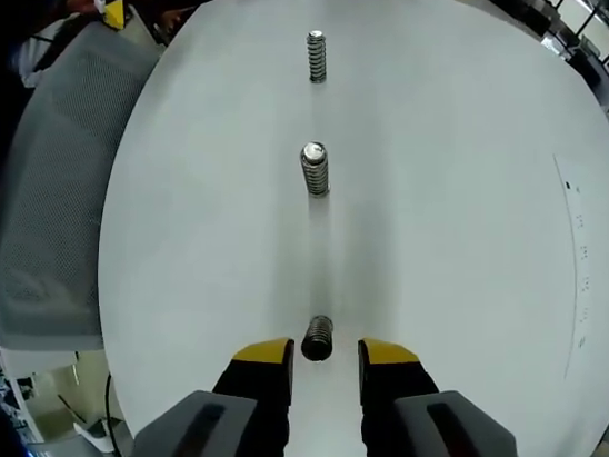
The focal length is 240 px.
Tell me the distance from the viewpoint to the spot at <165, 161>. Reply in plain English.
I'd estimate 203 mm.
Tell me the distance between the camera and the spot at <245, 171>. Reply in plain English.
It's about 189 mm away.
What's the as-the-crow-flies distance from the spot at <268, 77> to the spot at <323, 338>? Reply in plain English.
approx 245 mm
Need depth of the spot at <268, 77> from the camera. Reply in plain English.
Estimated at 212 mm.
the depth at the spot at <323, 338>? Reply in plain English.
I'd estimate 107 mm.
